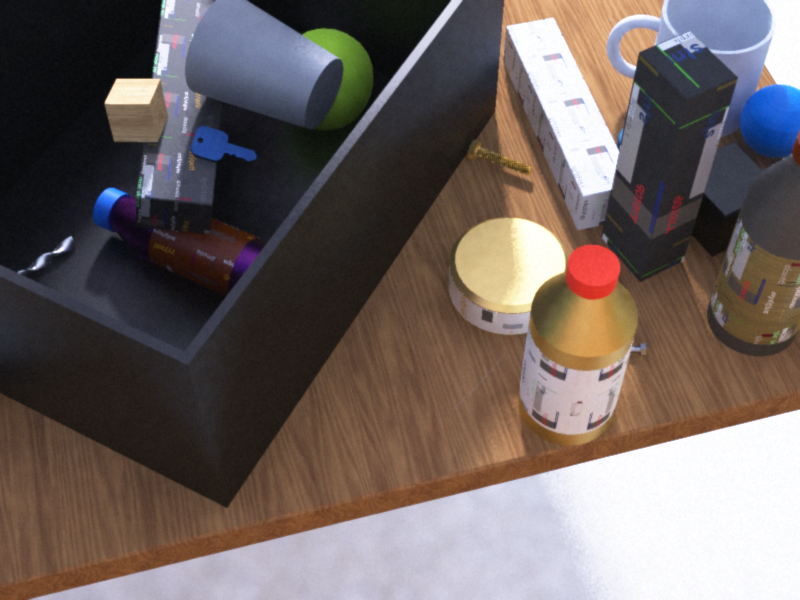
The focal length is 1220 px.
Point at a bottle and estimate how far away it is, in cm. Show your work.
Location: (577, 349)
Edge pixels: (527, 332), (628, 357)
Span in pixels = √((628 - 527)² + (357 - 332)²) = 104 px
Actual span ≈ 6.3 cm
Depth = focal length × actual span / span in pixels = 1220 × 6.3 / 104 = 73.9 cm
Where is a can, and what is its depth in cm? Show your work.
Location: (502, 272)
Edge pixels: (469, 322), (532, 222)
Span in pixels = √((532 - 469)² + (322 - 222)²) = 118 px
Actual span ≈ 8.7 cm
Depth = focal length × actual span / span in pixels = 1220 × 8.7 / 118 = 89.9 cm
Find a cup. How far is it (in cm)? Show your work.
Location: (261, 65)
Edge pixels: (192, 37), (340, 84)
Span in pixels = √((340 - 192)² + (84 - 37)²) = 155 px
Actual span ≈ 10.5 cm
Depth = focal length × actual span / span in pixels = 1220 × 10.5 / 155 = 82.6 cm
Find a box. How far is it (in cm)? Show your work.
Location: (666, 153)
Edge pixels: (620, 143), (709, 169)
Span in pixels = √((709 - 620)² + (169 - 143)²) = 93 px
Actual span ≈ 6.1 cm
Depth = focal length × actual span / span in pixels = 1220 × 6.1 / 93 = 80.0 cm
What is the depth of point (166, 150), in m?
0.833
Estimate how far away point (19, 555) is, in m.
0.763
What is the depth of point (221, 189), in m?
0.935
